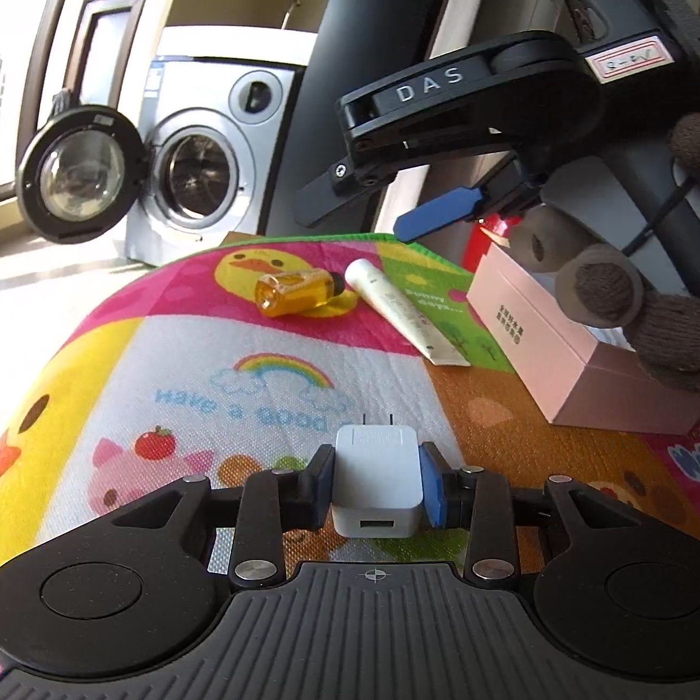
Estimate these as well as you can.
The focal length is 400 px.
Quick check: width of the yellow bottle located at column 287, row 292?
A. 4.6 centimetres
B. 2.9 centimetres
B. 2.9 centimetres
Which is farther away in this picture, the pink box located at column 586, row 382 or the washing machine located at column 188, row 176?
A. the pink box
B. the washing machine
B. the washing machine
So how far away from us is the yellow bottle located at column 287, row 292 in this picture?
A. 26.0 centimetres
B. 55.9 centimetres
A. 26.0 centimetres
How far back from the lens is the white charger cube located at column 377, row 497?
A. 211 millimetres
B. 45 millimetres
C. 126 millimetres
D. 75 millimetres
C. 126 millimetres
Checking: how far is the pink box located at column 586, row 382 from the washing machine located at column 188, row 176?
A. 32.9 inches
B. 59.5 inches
B. 59.5 inches
